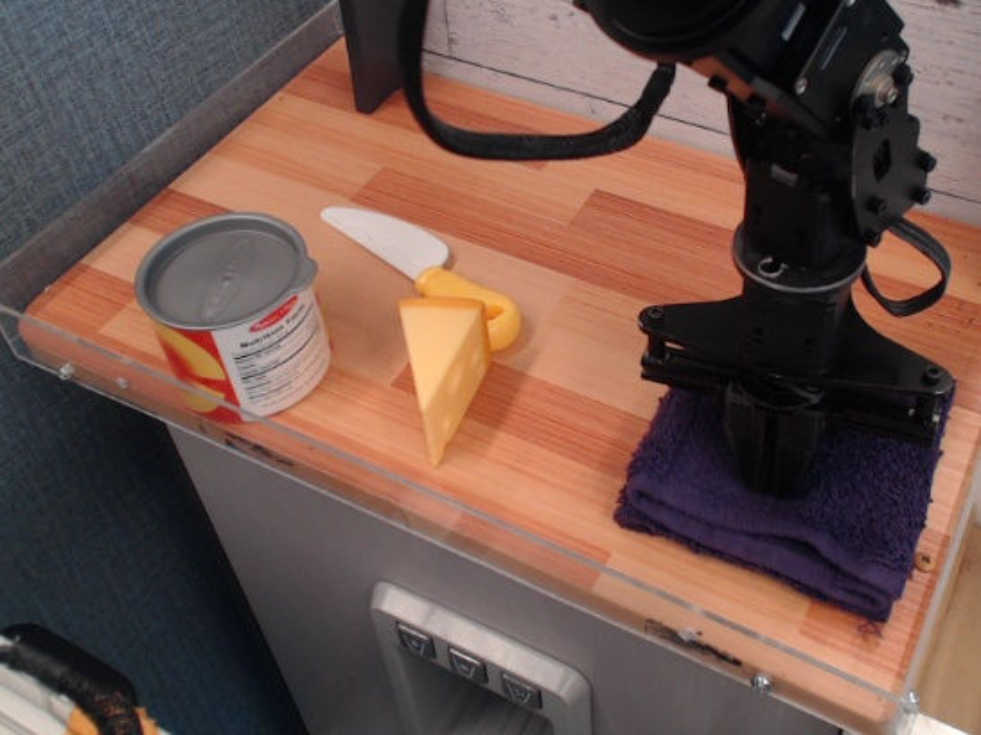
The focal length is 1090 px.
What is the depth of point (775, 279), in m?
0.32
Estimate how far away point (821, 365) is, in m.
0.34
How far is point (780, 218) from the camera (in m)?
0.31
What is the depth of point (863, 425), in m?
0.36
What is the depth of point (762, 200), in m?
0.31
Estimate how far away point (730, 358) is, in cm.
35.8
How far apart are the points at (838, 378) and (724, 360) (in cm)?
3.7
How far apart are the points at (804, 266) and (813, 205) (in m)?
0.02
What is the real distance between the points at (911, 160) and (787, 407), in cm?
10.3
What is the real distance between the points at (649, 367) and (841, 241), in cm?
9.5
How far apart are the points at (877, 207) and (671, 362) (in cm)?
10.6
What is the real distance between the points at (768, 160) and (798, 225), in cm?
2.1
